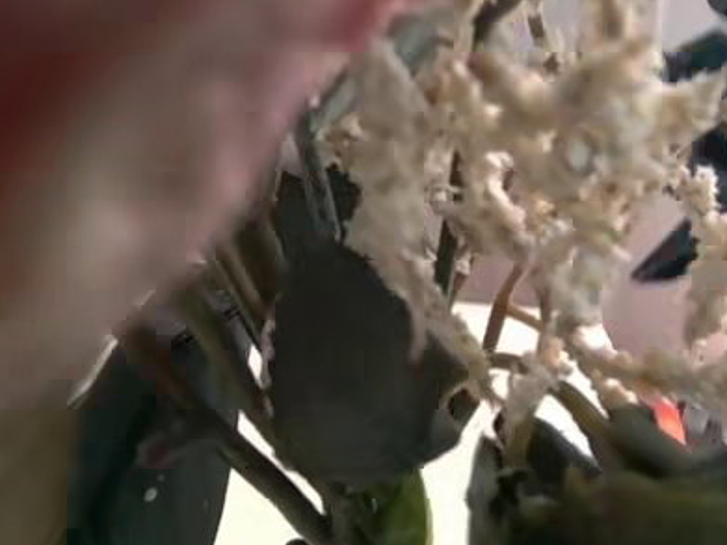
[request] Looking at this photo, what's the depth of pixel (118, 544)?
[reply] ~6.8 cm.
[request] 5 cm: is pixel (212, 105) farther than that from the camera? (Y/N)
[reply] Y.
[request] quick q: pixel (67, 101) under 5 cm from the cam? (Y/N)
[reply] N.
